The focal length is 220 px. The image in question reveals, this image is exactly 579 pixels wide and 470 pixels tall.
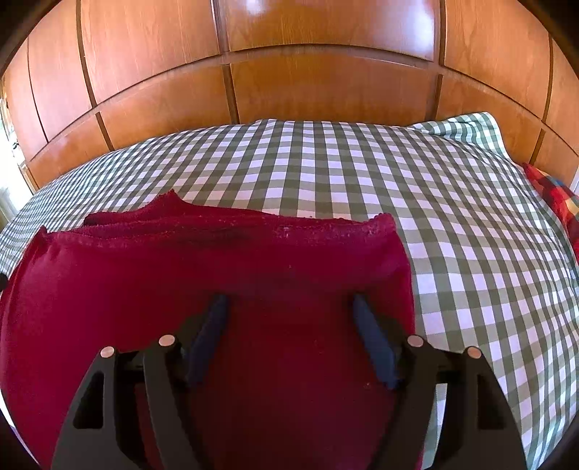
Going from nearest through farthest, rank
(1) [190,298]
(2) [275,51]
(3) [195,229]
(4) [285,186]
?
(1) [190,298] < (3) [195,229] < (4) [285,186] < (2) [275,51]

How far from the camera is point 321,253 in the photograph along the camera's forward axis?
0.127m

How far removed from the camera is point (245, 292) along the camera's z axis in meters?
0.120

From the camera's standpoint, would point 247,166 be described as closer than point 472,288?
No

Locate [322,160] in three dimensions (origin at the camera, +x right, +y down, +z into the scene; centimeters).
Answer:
(3.7, -9.2, 23.6)

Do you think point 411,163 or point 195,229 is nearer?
point 195,229

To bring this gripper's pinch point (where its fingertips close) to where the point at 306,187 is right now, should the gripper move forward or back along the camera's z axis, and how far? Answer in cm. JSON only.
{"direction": "forward", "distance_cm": 7.5}

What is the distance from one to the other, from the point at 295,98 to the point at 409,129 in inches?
8.35

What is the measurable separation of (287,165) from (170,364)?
219 millimetres

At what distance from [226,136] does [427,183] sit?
0.923 ft

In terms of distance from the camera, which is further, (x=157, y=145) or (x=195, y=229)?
(x=157, y=145)

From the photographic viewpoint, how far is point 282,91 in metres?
0.334

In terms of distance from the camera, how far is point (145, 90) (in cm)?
32.4

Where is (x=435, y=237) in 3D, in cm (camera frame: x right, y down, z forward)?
(11.8, -0.5, 15.5)

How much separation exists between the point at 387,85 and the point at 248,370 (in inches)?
17.31

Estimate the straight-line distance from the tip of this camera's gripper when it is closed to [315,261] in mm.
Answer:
30

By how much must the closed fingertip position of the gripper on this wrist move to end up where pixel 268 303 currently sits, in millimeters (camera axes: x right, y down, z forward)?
(-12, -5, -13)

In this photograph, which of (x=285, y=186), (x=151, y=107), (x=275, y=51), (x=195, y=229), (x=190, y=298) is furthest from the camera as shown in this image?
(x=151, y=107)

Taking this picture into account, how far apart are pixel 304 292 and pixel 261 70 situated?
0.384m

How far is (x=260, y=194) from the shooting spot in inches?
7.91

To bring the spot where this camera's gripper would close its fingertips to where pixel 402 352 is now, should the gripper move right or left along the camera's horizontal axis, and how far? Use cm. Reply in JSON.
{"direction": "right", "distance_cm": 3.9}

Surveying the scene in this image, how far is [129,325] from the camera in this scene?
10.5cm

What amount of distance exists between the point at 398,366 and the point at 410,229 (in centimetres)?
12.9

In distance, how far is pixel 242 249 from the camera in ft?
0.433

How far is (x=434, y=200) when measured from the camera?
0.187 meters

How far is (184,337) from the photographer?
0.244 ft

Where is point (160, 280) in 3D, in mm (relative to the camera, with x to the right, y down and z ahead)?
(-83, 23, 126)
